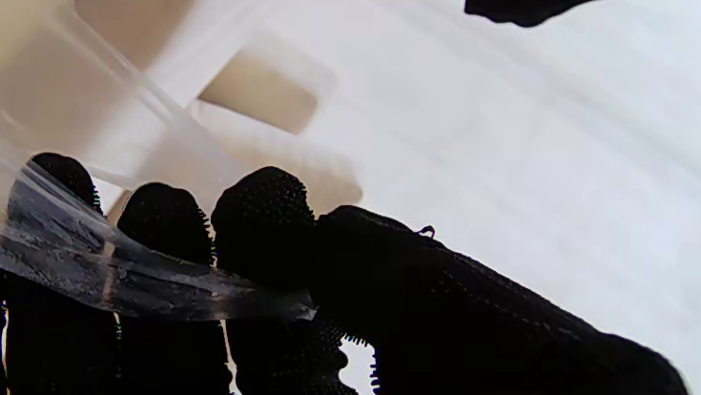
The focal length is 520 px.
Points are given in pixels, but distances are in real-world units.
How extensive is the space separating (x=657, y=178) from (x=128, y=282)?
766 millimetres

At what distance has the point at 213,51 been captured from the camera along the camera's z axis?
1.949 feet

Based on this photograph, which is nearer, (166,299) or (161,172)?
(166,299)

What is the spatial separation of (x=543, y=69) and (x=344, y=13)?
0.273 m

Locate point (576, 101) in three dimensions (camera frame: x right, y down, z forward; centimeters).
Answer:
(28.1, -12.3, 74.9)

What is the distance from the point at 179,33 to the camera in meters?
0.583

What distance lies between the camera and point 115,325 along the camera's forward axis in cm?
9.5

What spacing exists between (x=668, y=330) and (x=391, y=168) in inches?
13.64

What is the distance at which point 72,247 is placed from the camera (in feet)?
0.313

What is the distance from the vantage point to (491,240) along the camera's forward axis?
62.2 cm

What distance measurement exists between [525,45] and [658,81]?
0.194 m

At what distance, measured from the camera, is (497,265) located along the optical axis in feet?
2.009

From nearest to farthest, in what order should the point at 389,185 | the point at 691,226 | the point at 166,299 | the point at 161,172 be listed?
1. the point at 166,299
2. the point at 161,172
3. the point at 389,185
4. the point at 691,226

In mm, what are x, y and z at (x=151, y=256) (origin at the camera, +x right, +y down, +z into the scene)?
(-40, 12, 98)

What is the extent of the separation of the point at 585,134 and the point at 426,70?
21.3 cm

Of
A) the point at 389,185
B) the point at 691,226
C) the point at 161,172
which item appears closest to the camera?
the point at 161,172

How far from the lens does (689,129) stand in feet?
2.608

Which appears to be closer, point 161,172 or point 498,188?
point 161,172

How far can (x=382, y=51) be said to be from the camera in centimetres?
68.2

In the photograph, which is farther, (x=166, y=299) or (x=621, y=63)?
(x=621, y=63)

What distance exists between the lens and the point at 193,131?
55.4 cm

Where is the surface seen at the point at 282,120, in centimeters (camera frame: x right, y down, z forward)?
(-7.9, -8.8, 59.6)

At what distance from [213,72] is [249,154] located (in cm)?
10.8
